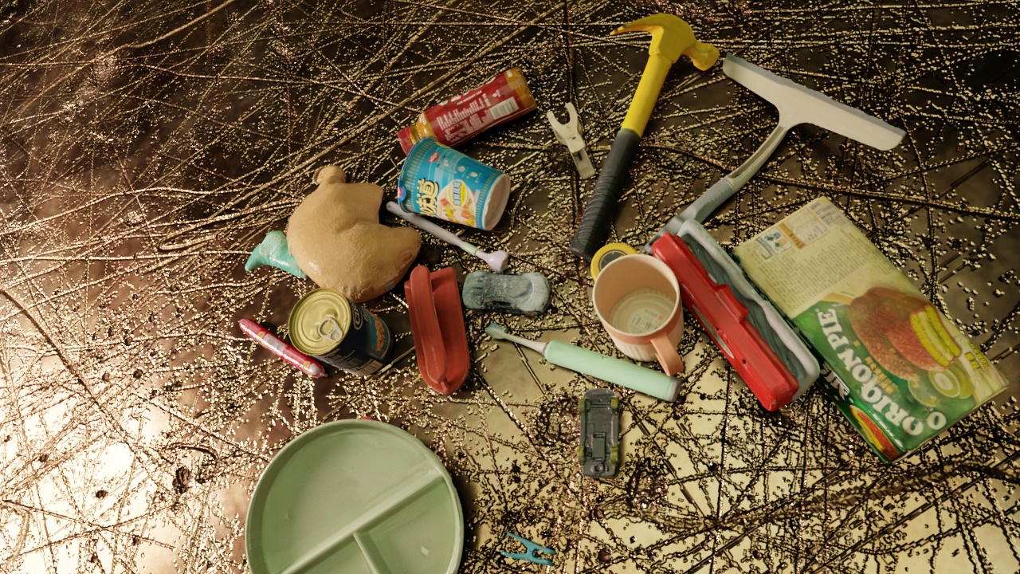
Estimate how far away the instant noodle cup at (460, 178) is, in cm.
87.0
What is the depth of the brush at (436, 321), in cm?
81.9
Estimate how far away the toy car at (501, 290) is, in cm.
83.4
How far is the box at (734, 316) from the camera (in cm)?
72.7
